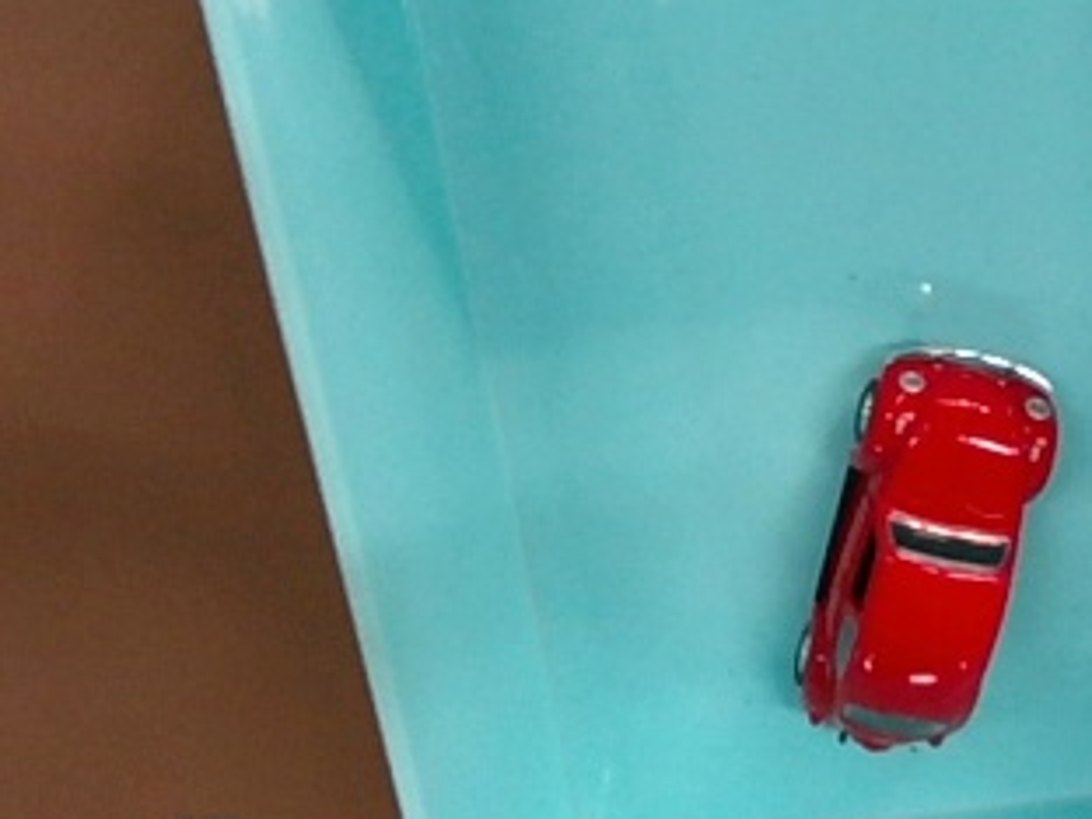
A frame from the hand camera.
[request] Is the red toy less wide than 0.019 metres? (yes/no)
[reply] No
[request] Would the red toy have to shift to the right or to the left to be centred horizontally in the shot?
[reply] left
